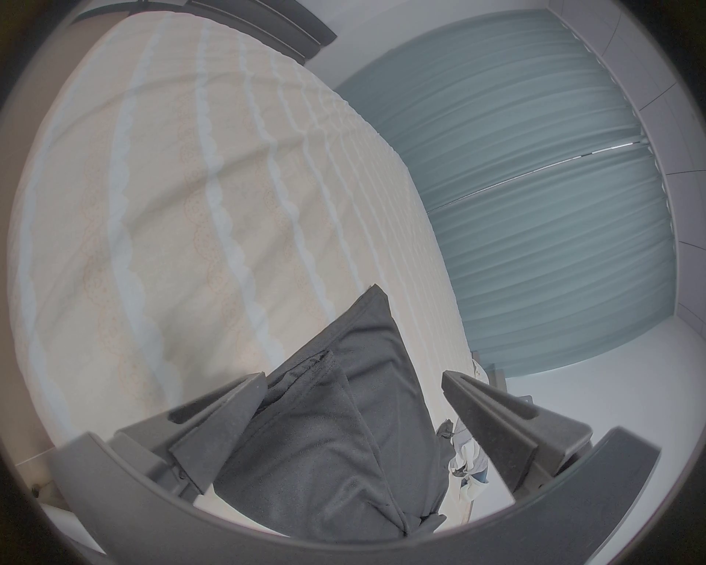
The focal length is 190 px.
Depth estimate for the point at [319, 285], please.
206 millimetres
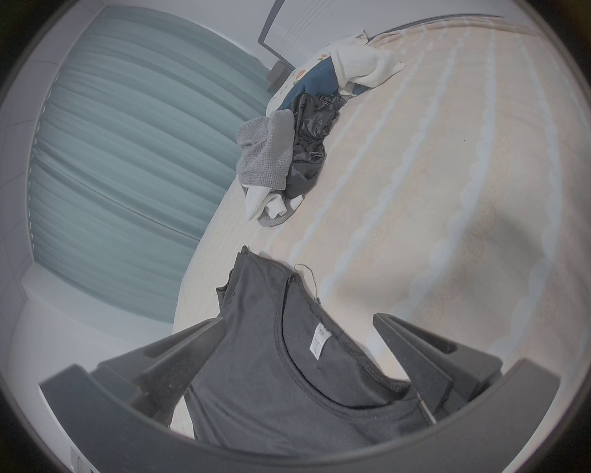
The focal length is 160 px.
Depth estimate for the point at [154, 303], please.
1629 millimetres
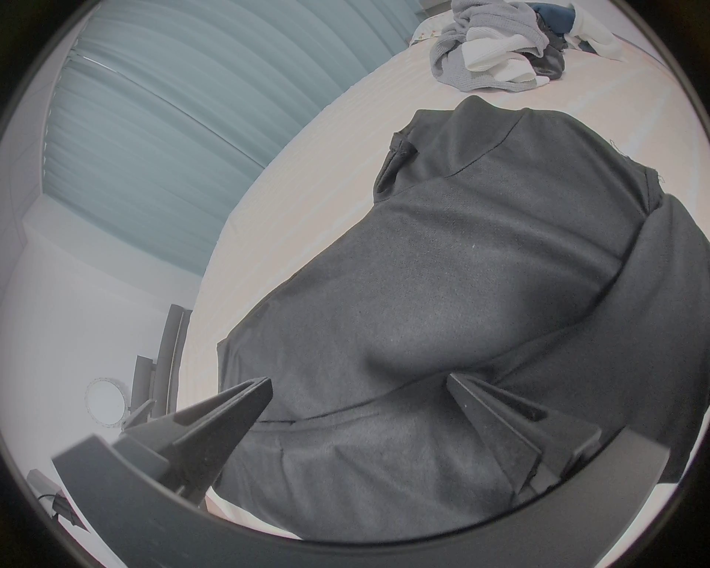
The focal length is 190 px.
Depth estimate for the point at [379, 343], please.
131 millimetres
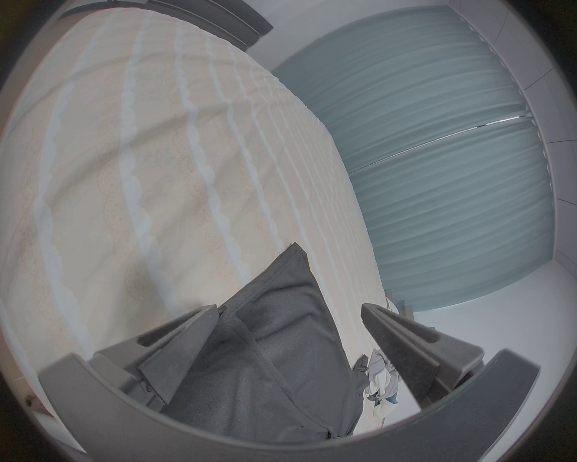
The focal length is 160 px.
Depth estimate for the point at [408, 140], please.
1066 millimetres
